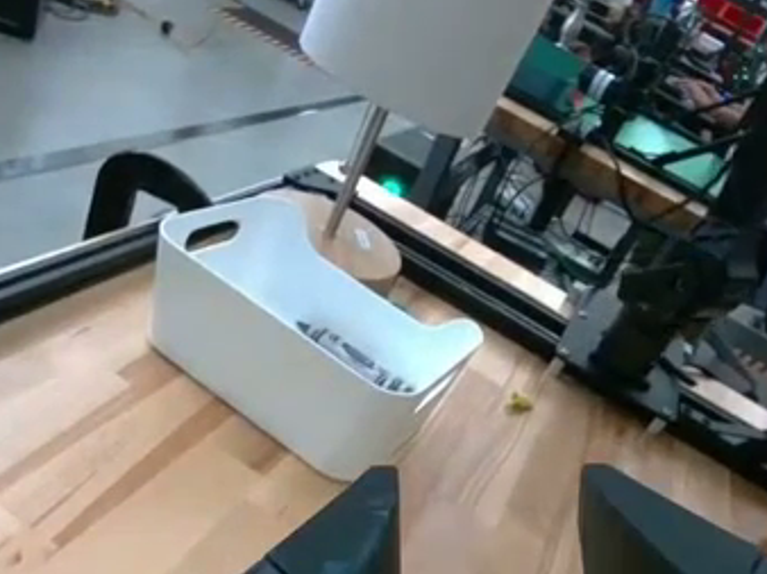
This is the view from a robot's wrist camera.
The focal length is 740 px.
(1) From this vantage point, how far off is the white bin near x=271, y=361?
Solution: 43.5 cm
(2) Side offset from my fingertips to the white bin near x=271, y=361?
Solution: left: 10.4 cm
